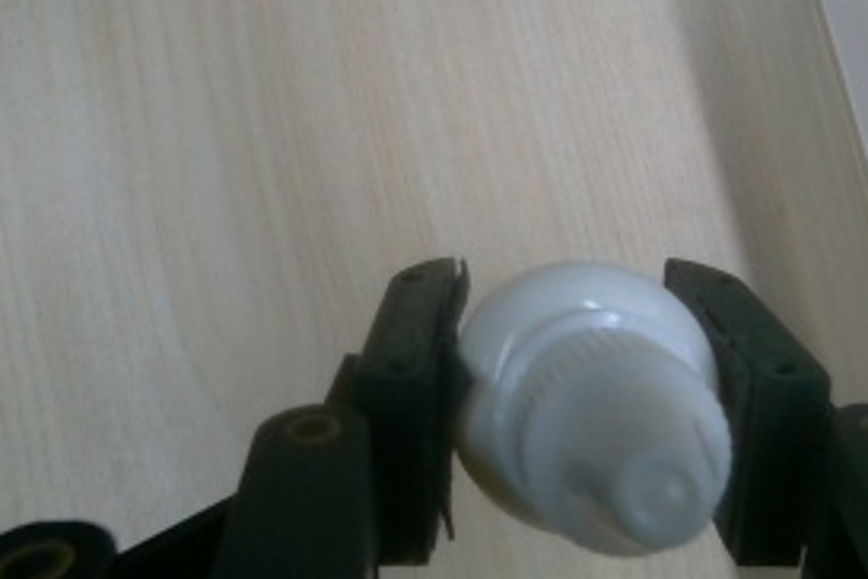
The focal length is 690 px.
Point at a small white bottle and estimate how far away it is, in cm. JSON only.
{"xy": [592, 415], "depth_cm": 6.9}
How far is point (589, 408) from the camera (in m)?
0.07
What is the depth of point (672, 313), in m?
0.09
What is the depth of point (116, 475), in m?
0.15
